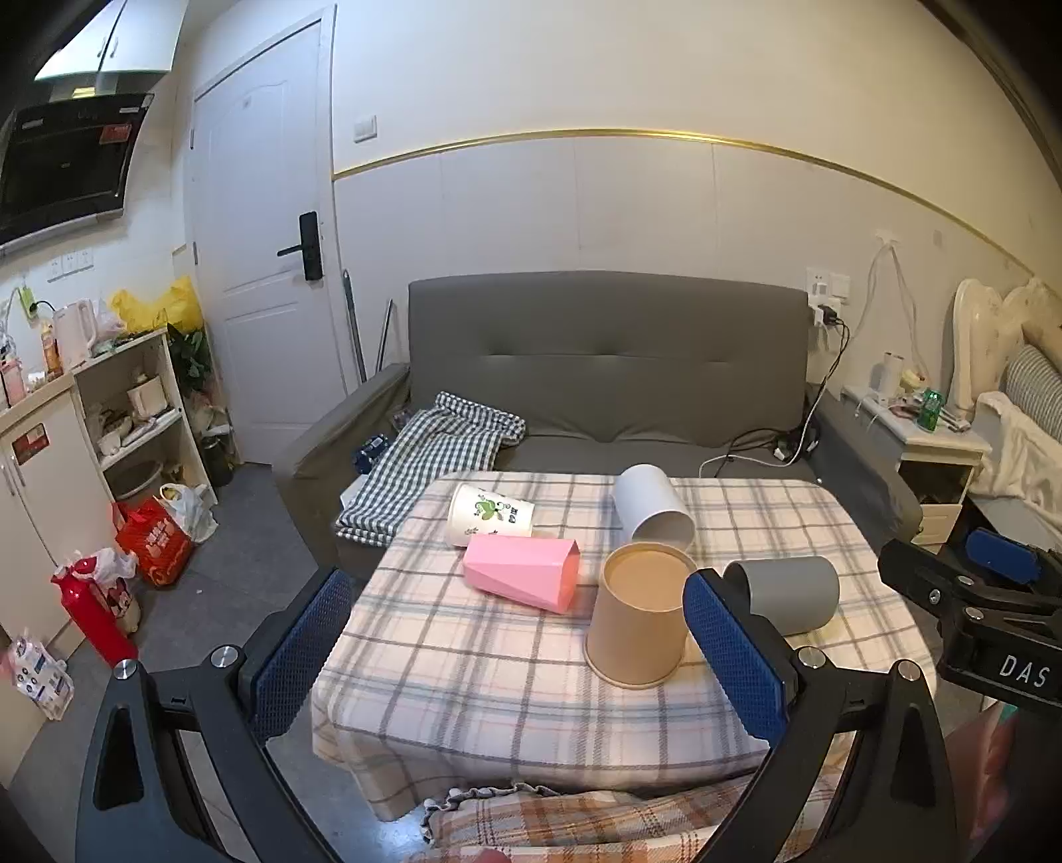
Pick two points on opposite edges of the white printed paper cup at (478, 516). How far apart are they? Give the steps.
Actual span ≈ 8.2 cm
Edges: (449, 512), (531, 524)
Span in the image = √((531 − 449)² + (524 − 512)²) = 83 px
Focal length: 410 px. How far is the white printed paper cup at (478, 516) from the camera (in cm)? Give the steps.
Distance from the camera = focal length × actual span ÷ span in the image = 410 × 8.2 ÷ 83 = 40.5 cm
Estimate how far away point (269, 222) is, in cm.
115.3
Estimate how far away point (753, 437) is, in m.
0.986
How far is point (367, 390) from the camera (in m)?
1.098
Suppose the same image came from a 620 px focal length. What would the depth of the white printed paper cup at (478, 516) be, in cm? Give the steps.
Distance from the camera = focal length × actual span ÷ span in the image = 620 × 8.2 ÷ 83 = 61.3 cm
